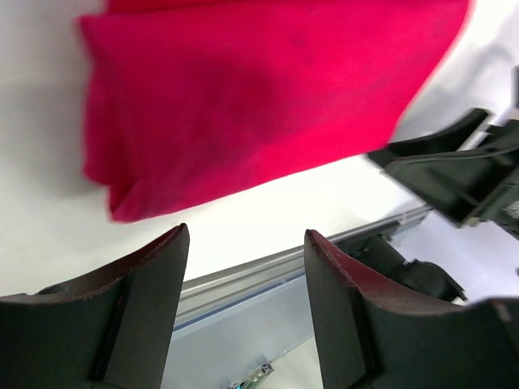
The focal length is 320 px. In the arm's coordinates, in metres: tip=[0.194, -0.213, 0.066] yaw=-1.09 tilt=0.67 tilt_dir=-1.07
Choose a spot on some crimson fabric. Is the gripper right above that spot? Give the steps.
Crimson fabric: at (216, 99)
Going straight down, the gripper lands at: (202, 185)
Offset right in the picture: about 0.012 m
Offset up in the picture: about 0.050 m
Picture right, in the arm's axes = (cos(yaw), sin(yaw)) = (cos(-1.09), sin(-1.09)) = (0.462, -0.887)
Picture up, in the arm's axes = (-sin(yaw), cos(yaw)) = (0.887, 0.462)
Move = offset right * picture right + offset up * picture up = 0.012 * (0.462, -0.887) + 0.050 * (0.887, 0.462) = (0.050, 0.012) m
Target = tip + move = (0.194, -0.213) + (0.050, 0.012) = (0.244, -0.201) m
Length of the move = sqrt(0.050^2 + 0.012^2) = 0.051 m
Lined up (within 0.02 m)? 0.051 >= 0.02, so no
